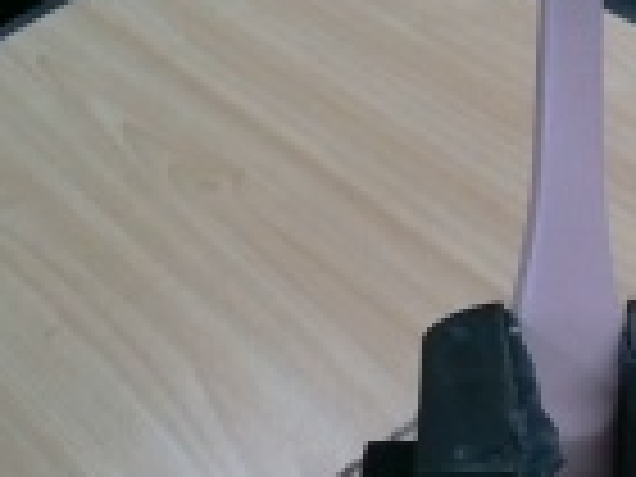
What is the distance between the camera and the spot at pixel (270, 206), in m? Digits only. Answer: 0.424
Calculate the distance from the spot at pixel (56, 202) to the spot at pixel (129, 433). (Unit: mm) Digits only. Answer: 130
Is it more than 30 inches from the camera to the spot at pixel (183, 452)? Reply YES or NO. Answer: NO.
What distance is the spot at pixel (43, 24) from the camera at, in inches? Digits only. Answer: 21.3
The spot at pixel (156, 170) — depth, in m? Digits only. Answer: 0.452
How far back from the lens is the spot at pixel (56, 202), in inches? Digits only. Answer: 17.7
